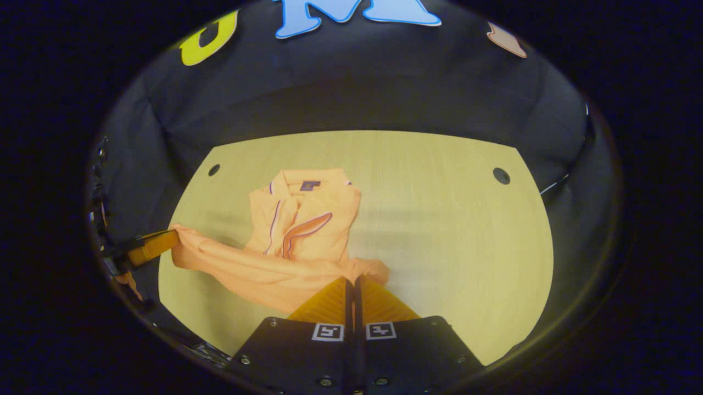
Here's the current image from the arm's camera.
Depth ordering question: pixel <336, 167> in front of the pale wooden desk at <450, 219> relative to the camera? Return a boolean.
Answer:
False
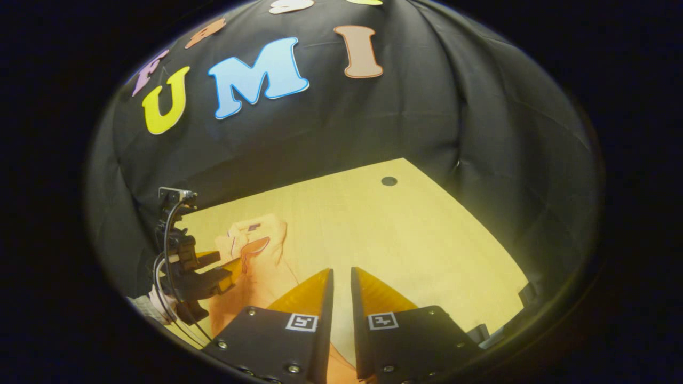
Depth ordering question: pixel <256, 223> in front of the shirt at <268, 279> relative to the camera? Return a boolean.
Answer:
False
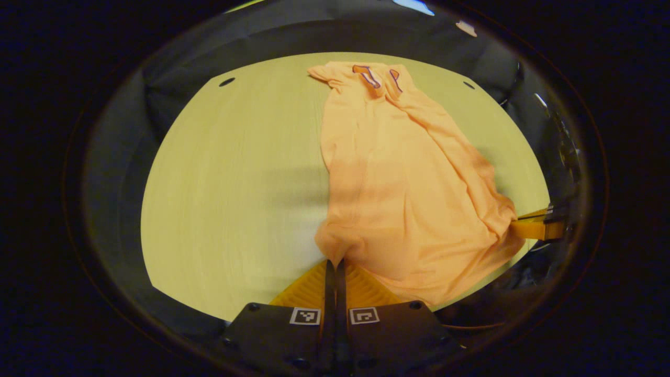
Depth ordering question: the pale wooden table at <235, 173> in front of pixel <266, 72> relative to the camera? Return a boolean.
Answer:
True
